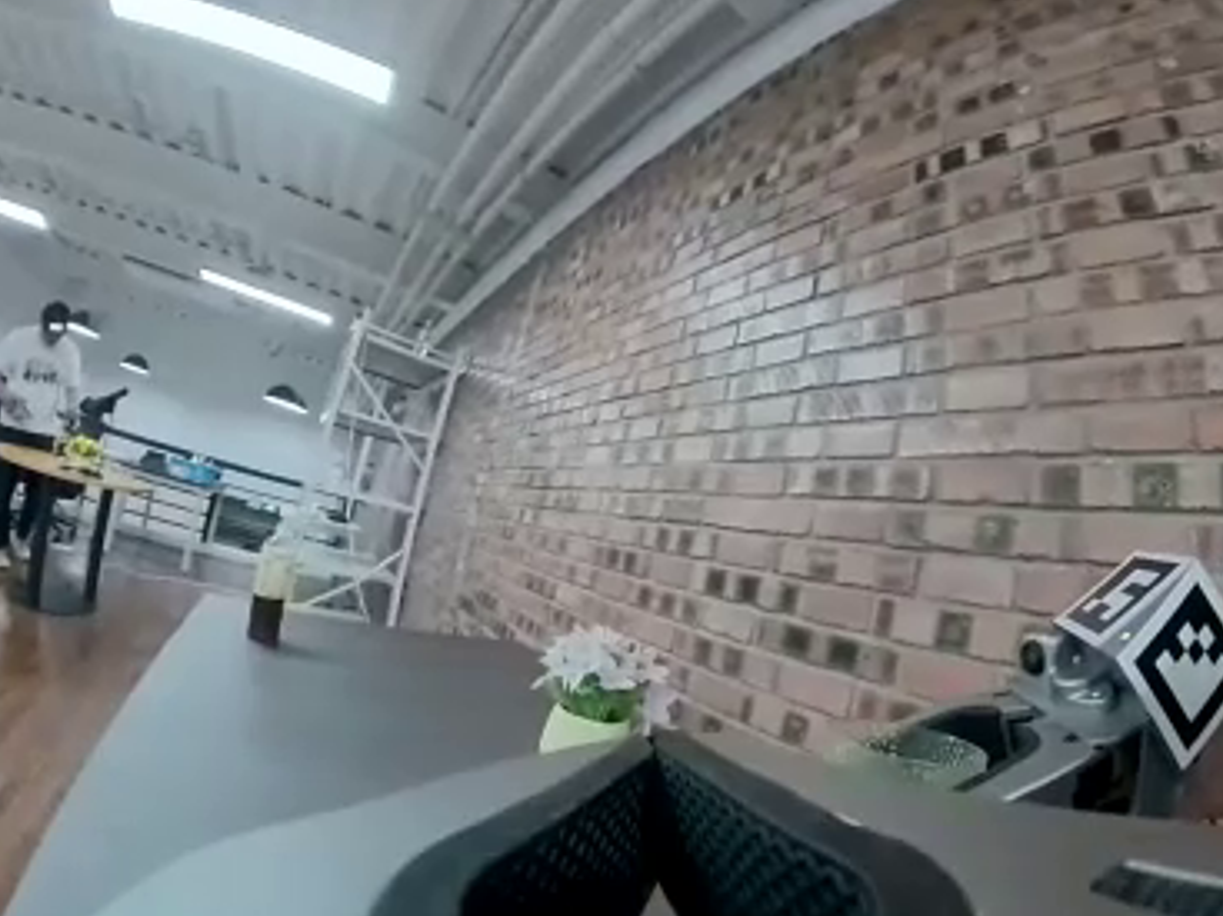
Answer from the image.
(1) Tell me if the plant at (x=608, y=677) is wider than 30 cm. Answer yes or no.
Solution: no
